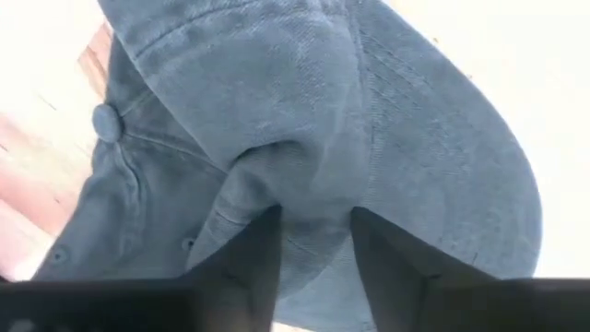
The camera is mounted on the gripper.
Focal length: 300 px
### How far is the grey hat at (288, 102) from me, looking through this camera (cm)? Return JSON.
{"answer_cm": 10.1}

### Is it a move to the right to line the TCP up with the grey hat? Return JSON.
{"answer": false}

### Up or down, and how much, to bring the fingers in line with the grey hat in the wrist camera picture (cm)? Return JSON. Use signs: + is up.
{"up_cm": 4.1}

